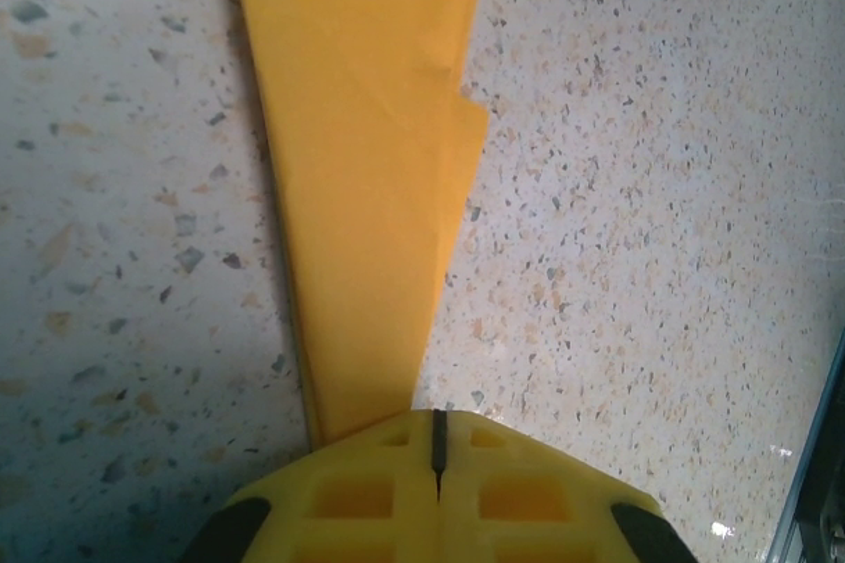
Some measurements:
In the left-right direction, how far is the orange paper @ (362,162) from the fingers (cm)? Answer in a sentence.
With respect to the gripper tips, the lateral displacement of the orange paper @ (362,162) is 1.2 cm to the left.
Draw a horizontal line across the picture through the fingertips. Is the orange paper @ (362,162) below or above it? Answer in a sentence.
The orange paper @ (362,162) appears above the fingertips in the picture.
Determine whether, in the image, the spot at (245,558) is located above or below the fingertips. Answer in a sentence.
In the image, the spot at (245,558) is below the fingertips.
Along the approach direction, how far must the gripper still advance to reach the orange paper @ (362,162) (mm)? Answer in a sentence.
The fingertips would draw level with the orange paper @ (362,162) after a forward move of 9 mm.
